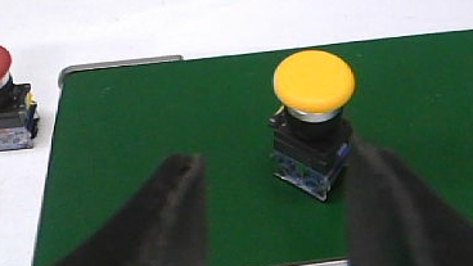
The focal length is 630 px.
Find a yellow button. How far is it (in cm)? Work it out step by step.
Pixel: (312, 80)
Endpoints: (274, 81), (354, 81)
Apparent size = 354 - 274 = 80 px
Physical size ~ 3.7 cm
Distance from the camera = focal length * physical size / apparent size = 630 * 3.7 / 80 = 29.1 cm
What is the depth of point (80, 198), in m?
0.339
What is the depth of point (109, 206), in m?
0.335
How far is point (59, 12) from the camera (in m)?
0.554
